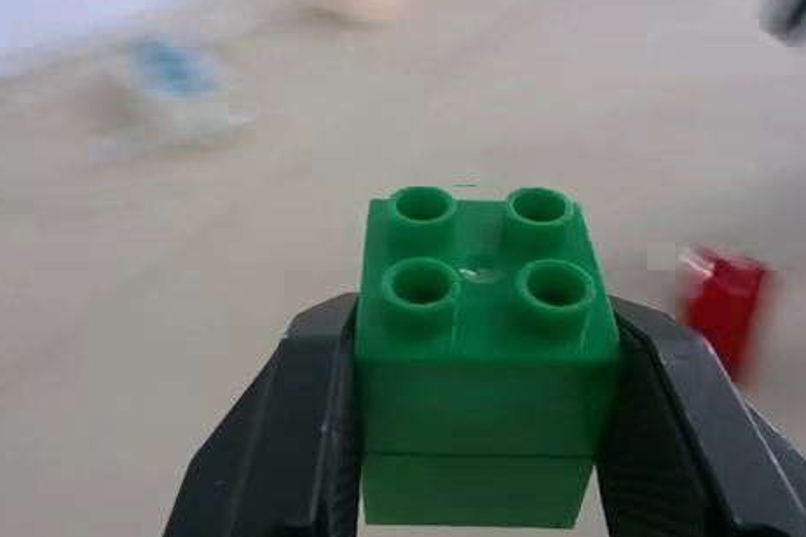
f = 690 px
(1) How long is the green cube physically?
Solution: 4.7 centimetres.
